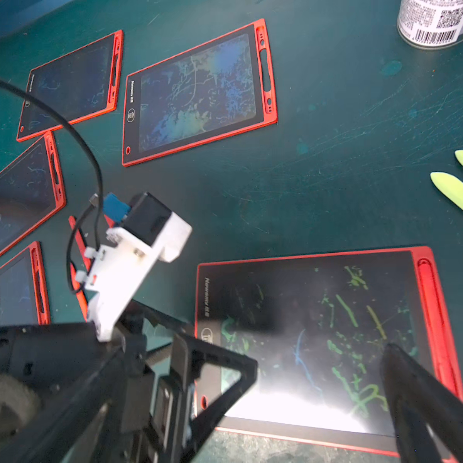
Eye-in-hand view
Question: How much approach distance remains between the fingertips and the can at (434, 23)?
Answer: approximately 225 mm

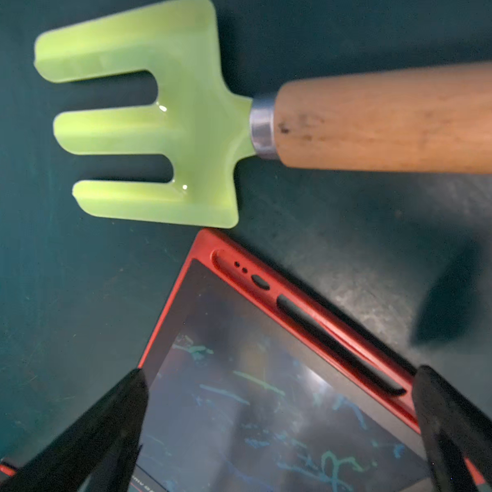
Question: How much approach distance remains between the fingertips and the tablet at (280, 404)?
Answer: approximately 26 mm

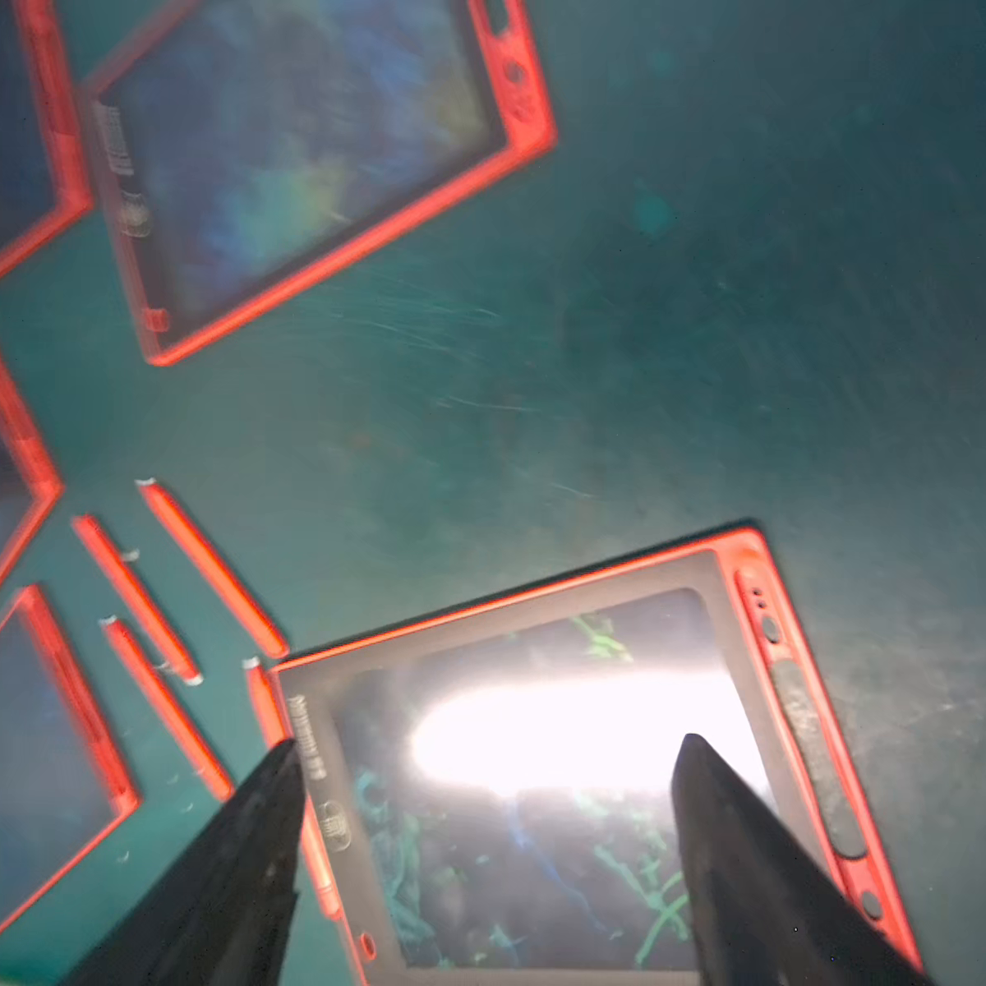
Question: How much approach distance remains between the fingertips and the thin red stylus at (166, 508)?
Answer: approximately 184 mm

